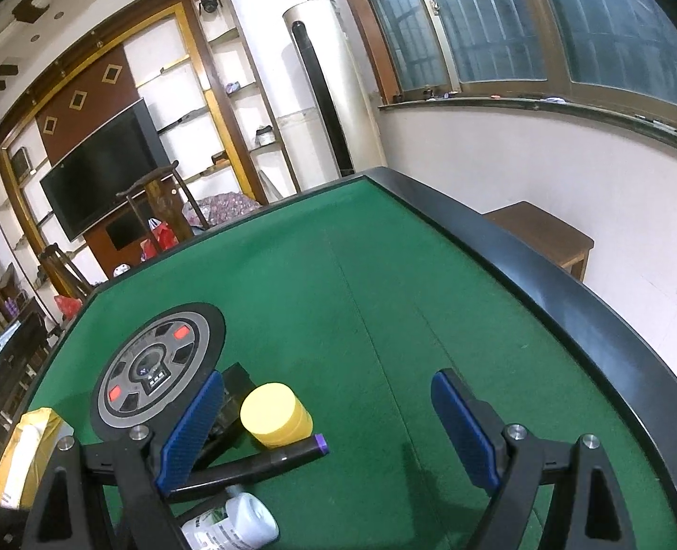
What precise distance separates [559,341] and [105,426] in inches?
17.15

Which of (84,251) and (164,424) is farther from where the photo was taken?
(84,251)

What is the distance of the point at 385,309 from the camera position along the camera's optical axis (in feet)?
0.85

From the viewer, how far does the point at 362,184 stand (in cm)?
60.0

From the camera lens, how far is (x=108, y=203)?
171.1cm

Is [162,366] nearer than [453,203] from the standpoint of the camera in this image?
Yes

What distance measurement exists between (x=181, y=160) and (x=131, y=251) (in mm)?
889

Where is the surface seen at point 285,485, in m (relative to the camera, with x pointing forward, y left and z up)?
(0.143, 0.032, -0.129)

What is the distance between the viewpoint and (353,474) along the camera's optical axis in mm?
142

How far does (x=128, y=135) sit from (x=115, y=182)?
0.38m

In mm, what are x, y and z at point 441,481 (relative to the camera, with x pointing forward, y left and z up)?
(123, -58, -112)

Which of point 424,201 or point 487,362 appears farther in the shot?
point 424,201

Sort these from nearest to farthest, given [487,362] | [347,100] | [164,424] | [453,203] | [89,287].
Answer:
[164,424], [487,362], [453,203], [89,287], [347,100]

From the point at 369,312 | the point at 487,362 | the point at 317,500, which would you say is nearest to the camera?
the point at 317,500

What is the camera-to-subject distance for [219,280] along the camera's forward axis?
16.13 inches

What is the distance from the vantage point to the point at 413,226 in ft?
1.23

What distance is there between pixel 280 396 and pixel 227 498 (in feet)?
0.24

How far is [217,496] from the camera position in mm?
123

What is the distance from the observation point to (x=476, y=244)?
28.5cm

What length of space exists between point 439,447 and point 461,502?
0.127ft

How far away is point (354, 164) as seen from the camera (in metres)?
1.77

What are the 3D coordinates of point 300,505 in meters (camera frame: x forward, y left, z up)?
(0.130, 0.021, -0.135)

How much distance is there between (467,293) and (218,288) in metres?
0.32
